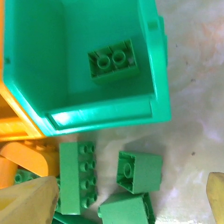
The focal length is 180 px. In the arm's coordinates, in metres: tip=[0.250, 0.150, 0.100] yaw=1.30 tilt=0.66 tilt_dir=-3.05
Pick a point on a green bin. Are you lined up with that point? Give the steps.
Green bin: at (162, 84)
Where the gripper would land if it went straight down: (153, 166)
Error right in the image ≈ 0.015 m
Error up in the image ≈ 0.061 m
Image right, in the arm's axes = (cos(yaw), sin(yaw)) = (cos(1.30), sin(1.30)) = (0.267, 0.964)
Image up, in the arm's axes = (-sin(yaw), cos(yaw)) = (-0.964, 0.267)
Move = error right × image right + error up × image up = 0.015 × (0.267, 0.964) + 0.061 × (-0.964, 0.267) = (-0.055, 0.031) m
New position = tip + move = (0.250, 0.150) + (-0.055, 0.031) = (0.195, 0.181) m
Distance to move = √((-0.055)² + 0.031²) = 0.063 m
Lined up (within 0.02 m)? 0.063 ≥ 0.02, so no
